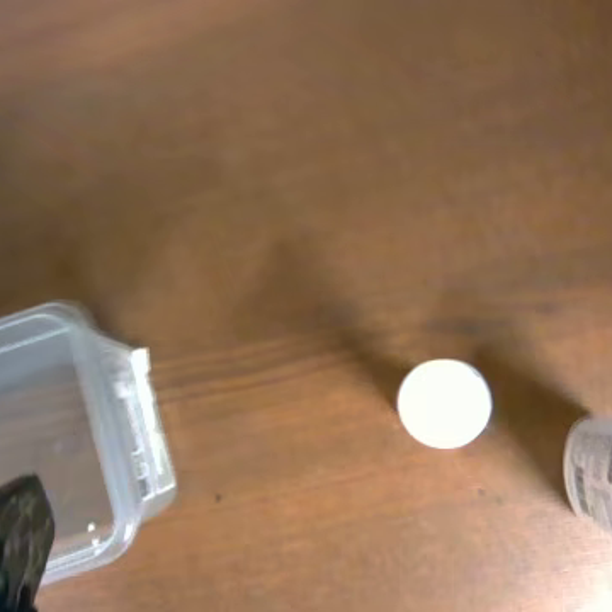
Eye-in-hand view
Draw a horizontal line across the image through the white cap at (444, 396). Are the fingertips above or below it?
below
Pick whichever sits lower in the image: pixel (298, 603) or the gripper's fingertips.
pixel (298, 603)
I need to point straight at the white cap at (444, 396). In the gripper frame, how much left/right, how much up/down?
right by 5.1 centimeters and down by 5.3 centimeters
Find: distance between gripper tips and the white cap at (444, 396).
~13.3 centimeters
